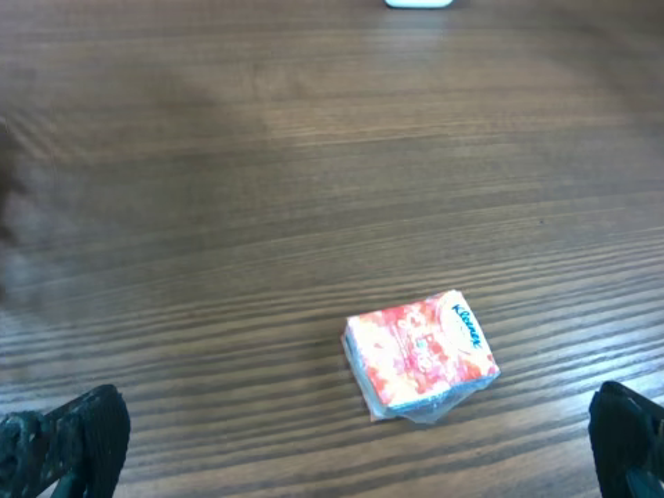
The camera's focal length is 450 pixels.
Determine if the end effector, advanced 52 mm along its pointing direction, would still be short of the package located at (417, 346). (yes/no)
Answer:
yes
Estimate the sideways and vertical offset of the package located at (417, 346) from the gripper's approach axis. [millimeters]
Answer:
right by 30 mm; down by 79 mm
